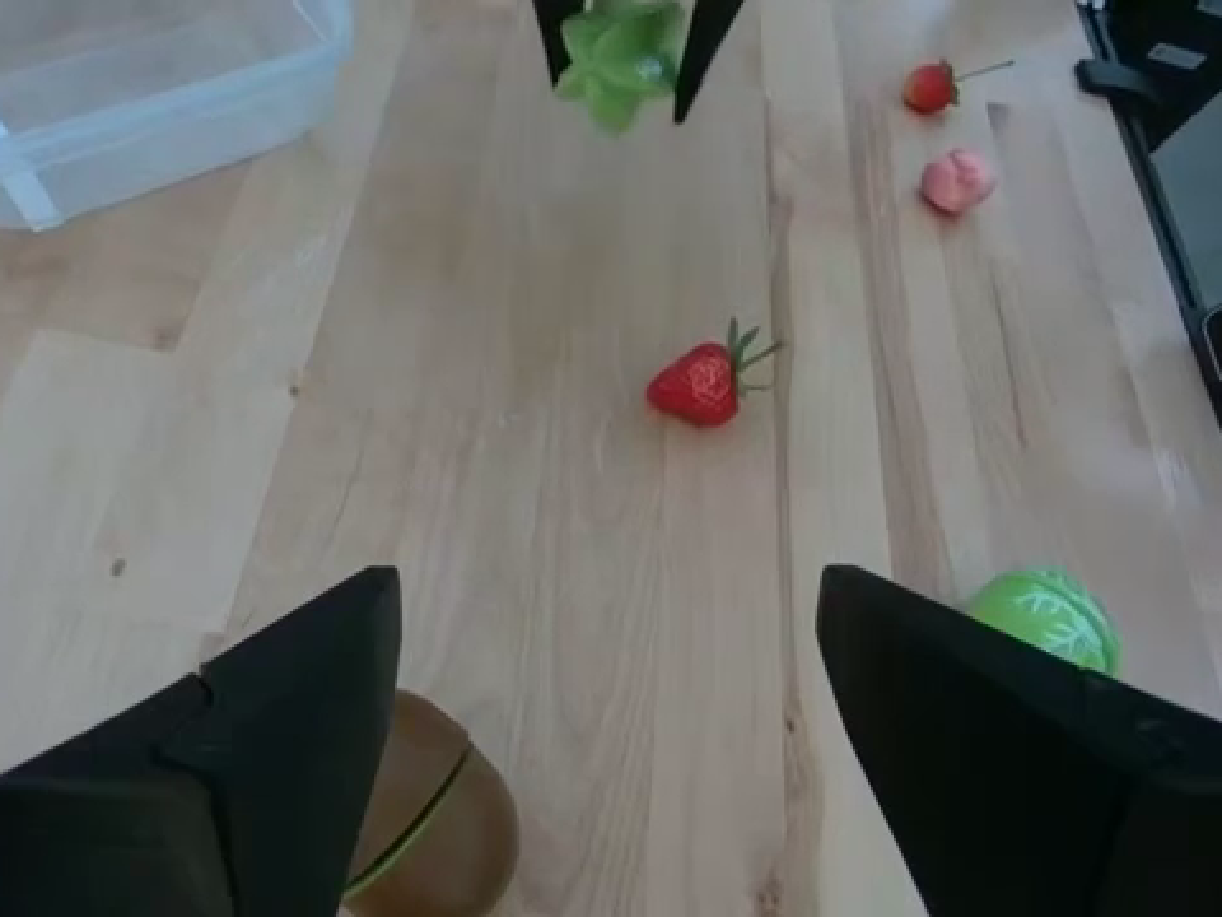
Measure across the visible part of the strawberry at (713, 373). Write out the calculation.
Physical span ≈ 2.5 cm
Edges: (692, 350), (737, 398)
Apparent span = sqrt((737 - 692)^2 + (398 - 350)^2) = 66 px
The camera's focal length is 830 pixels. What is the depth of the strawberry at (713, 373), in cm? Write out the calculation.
Depth = focal length * physical span / apparent span = 830 * 2.5 / 66 = 31.4 cm
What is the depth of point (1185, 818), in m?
0.054
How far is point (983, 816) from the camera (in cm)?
7.4
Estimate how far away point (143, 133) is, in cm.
29.5
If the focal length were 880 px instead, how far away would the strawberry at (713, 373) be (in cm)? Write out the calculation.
Depth = focal length * physical span / apparent span = 880 * 2.5 / 66 = 33.3 cm
